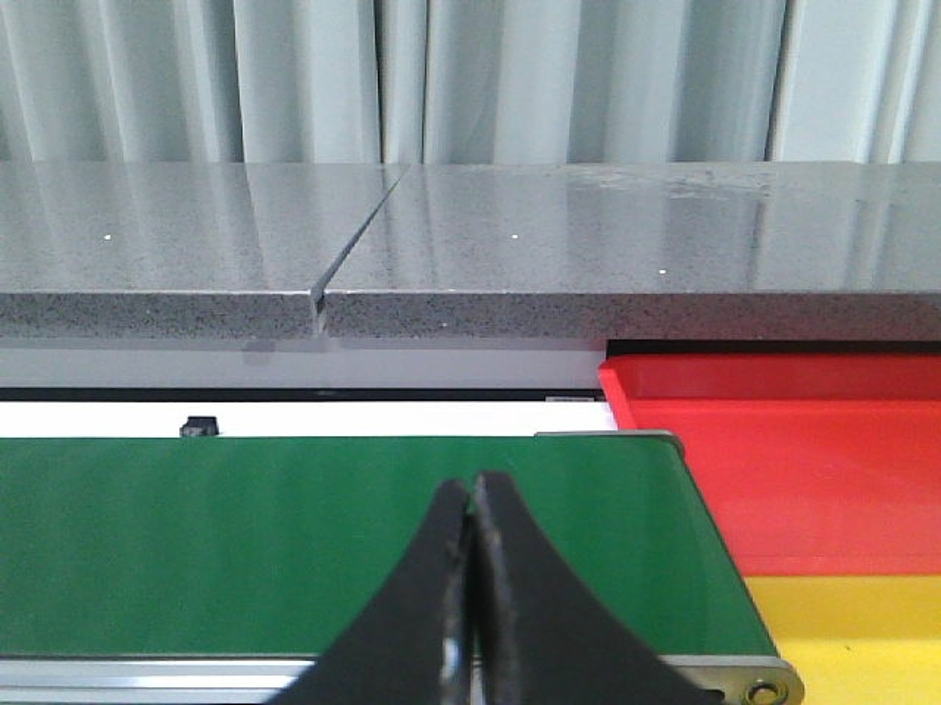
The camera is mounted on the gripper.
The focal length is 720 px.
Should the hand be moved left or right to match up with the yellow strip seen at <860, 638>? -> right
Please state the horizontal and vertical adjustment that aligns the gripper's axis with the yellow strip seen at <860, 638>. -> right 0.18 meters, then down 0.18 meters
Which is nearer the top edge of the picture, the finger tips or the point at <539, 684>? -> the finger tips
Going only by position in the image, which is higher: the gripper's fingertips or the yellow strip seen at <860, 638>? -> the gripper's fingertips
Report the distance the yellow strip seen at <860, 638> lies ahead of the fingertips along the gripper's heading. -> 0.18 meters
